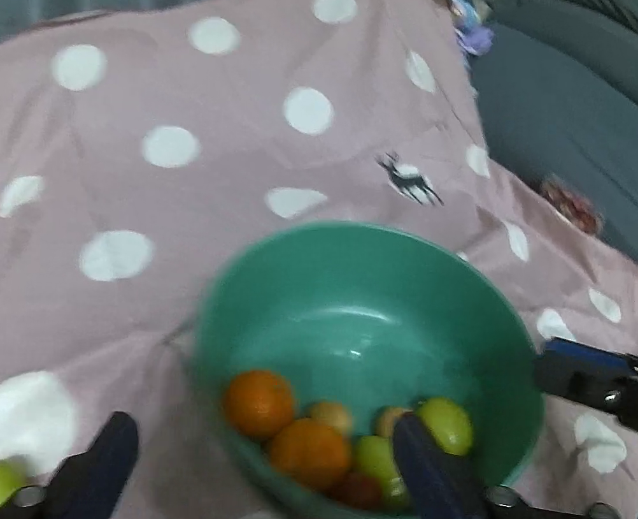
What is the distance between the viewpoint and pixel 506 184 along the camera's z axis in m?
0.606

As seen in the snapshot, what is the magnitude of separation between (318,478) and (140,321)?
179 mm

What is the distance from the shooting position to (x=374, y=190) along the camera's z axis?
1.676 ft

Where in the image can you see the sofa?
(609, 86)

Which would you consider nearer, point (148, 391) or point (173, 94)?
point (148, 391)

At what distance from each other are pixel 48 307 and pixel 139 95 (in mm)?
320

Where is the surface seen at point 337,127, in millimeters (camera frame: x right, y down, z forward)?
(30, -191, 546)

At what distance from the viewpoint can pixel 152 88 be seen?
1.506ft

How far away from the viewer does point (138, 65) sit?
44.8cm

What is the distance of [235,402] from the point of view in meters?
0.203

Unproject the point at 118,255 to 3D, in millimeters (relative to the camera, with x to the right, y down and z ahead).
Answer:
(-179, -7, 321)

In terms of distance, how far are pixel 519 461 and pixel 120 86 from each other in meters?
0.561

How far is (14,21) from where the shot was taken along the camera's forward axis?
0.533 m

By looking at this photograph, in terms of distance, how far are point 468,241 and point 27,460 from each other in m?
0.492

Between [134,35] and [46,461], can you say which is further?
[134,35]

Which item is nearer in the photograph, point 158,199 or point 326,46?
point 158,199

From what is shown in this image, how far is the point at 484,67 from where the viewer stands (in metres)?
0.682

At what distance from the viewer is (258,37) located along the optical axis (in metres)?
0.516
